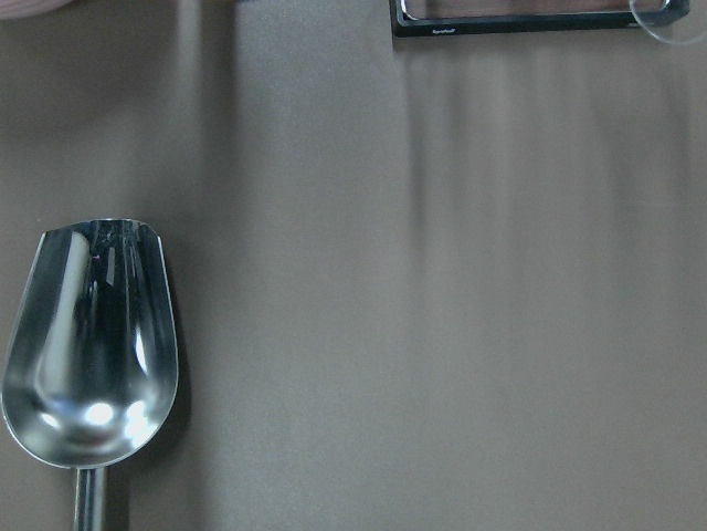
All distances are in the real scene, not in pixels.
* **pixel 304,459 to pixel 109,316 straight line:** 0.155 m
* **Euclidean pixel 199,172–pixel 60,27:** 0.127 m
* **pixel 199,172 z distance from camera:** 0.338 m
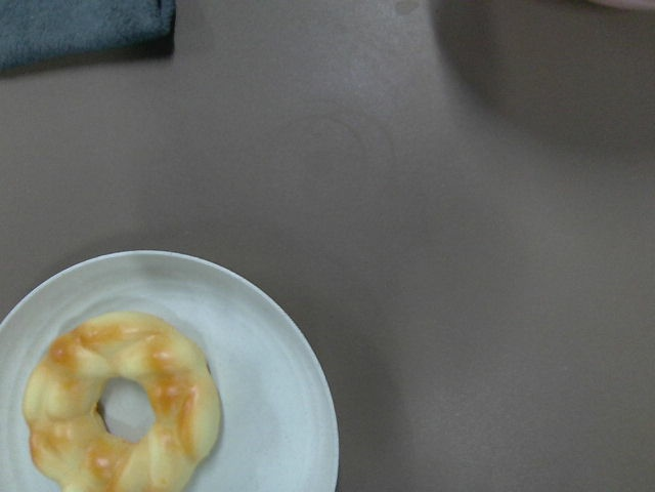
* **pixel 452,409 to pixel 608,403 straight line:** 0.082 m
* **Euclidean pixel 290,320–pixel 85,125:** 0.169 m
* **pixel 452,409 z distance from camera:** 0.258 m
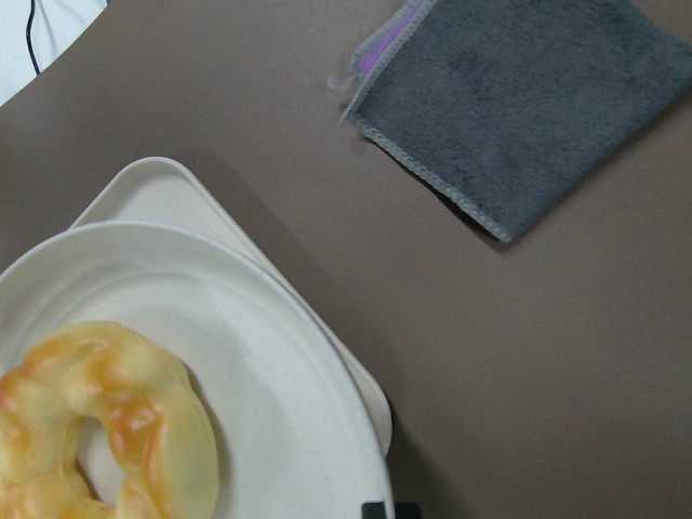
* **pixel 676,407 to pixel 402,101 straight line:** 0.199 m
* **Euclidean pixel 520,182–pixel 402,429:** 0.140 m
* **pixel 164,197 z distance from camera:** 0.302 m
